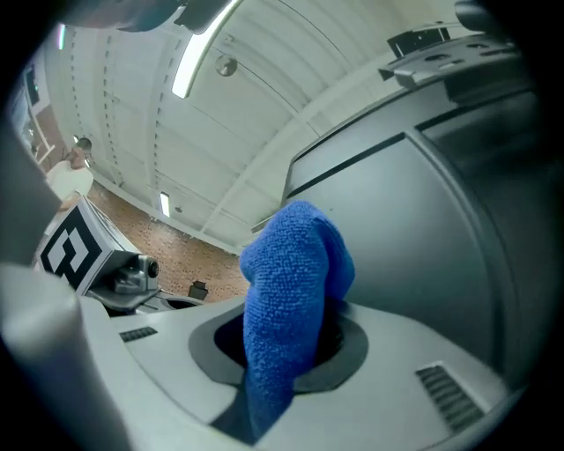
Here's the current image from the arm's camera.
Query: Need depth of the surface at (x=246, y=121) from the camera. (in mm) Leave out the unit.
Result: 1278
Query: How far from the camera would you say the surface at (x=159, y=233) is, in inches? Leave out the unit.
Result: 116.2
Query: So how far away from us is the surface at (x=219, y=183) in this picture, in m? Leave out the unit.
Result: 2.184
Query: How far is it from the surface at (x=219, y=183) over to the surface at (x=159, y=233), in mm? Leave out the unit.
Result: 2644
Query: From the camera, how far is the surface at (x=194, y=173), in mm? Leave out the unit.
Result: 2022
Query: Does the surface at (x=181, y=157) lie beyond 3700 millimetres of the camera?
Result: No.
